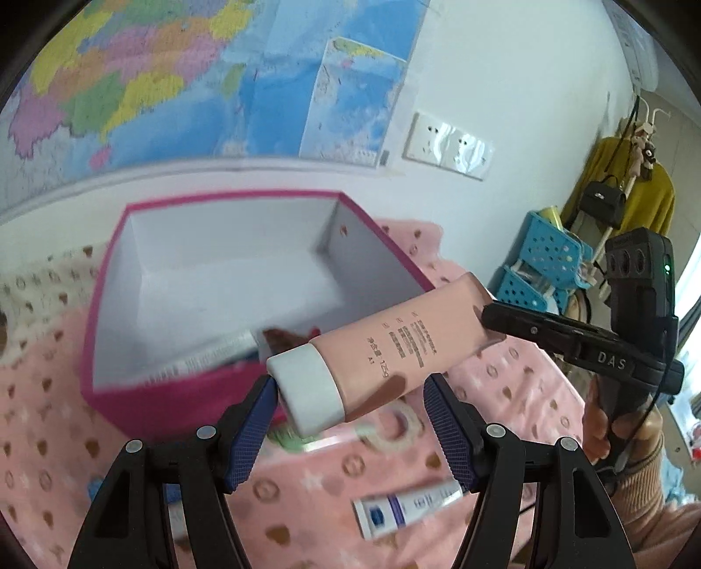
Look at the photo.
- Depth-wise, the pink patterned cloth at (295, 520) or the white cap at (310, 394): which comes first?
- The white cap
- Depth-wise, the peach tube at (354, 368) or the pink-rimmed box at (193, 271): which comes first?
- The peach tube
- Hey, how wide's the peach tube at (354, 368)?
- 4.8 cm
